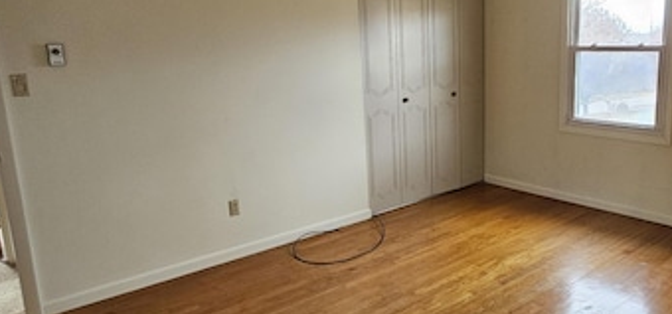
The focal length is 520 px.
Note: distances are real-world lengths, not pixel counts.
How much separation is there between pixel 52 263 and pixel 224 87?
1310 millimetres

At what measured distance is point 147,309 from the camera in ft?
10.3

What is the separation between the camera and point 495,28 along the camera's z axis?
458 centimetres

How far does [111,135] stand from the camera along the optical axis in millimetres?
3219

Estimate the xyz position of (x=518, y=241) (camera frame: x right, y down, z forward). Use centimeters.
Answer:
(130, 61, 350)

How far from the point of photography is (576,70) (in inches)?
157

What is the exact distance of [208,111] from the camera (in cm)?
345

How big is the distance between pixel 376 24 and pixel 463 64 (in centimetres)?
103

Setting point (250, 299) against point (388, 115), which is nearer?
point (250, 299)

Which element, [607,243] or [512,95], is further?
[512,95]

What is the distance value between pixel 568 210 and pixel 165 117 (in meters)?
3.05

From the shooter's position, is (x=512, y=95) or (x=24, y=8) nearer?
(x=24, y=8)

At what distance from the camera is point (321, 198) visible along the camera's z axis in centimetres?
401

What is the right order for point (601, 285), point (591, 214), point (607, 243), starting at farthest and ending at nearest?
1. point (591, 214)
2. point (607, 243)
3. point (601, 285)

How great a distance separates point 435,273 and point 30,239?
2.17 m

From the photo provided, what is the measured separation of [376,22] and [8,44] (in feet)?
7.48

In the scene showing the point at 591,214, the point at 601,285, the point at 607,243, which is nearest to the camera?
the point at 601,285

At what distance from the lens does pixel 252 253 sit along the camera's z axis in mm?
3744

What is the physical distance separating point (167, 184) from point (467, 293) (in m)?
1.90

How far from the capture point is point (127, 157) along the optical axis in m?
3.28

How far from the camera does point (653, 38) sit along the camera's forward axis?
3395 mm

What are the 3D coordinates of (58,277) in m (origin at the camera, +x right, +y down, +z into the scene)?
(-1.43, 0.64, 3.19)
